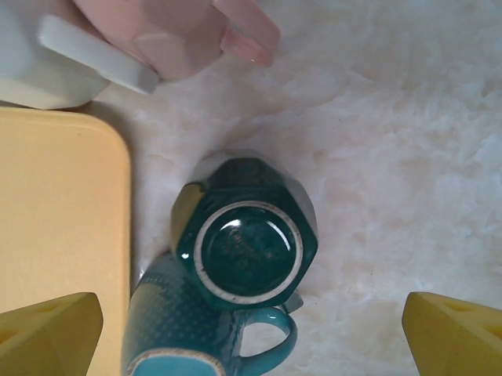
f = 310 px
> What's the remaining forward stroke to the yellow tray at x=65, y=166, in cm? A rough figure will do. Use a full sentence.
In the gripper's forward direction, the gap from the tips to the yellow tray at x=65, y=166 measures 14 centimeters.
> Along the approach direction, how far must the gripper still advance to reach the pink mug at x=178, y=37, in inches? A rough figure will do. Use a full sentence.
Only counting the approach direction, the pink mug at x=178, y=37 is forward of the fingertip plane by 4 inches.
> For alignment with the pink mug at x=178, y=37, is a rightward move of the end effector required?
nope
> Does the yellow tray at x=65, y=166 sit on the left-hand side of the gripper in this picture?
yep
